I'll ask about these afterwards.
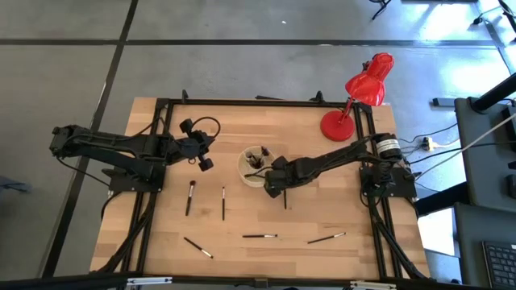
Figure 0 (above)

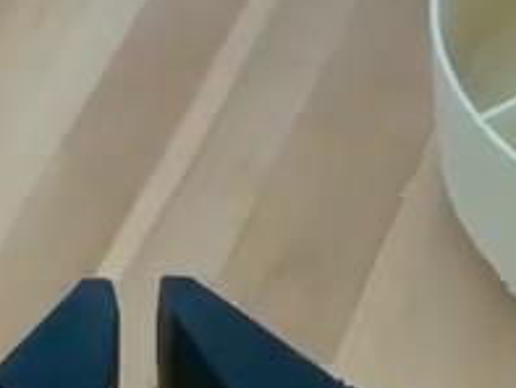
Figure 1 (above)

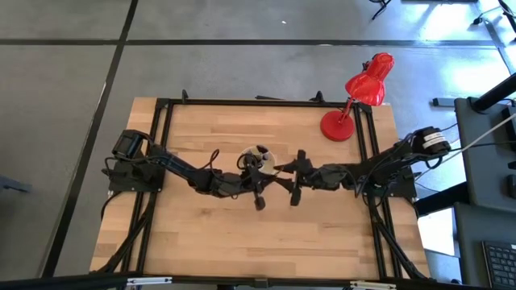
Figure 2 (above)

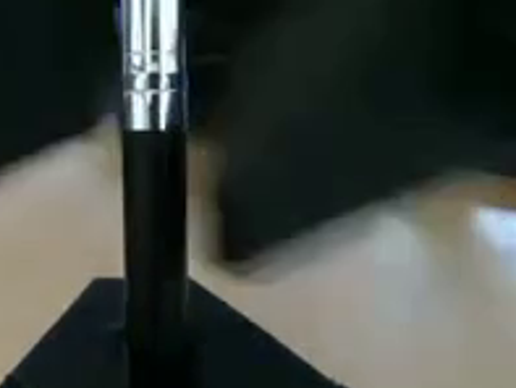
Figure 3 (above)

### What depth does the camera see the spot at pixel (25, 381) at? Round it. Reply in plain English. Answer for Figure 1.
I'd estimate 7 cm.

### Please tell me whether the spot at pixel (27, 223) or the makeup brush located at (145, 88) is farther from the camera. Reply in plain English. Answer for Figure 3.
It's the spot at pixel (27, 223).

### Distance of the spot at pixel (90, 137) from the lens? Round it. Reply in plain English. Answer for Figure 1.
The spot at pixel (90, 137) sits about 37 cm away.

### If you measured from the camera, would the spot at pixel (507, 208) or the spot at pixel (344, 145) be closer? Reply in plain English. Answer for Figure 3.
The spot at pixel (344, 145), I think.

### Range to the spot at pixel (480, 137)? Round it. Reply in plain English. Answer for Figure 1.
Maybe 23 cm.

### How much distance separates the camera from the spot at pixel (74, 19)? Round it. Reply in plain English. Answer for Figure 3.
Depth: 13 cm.

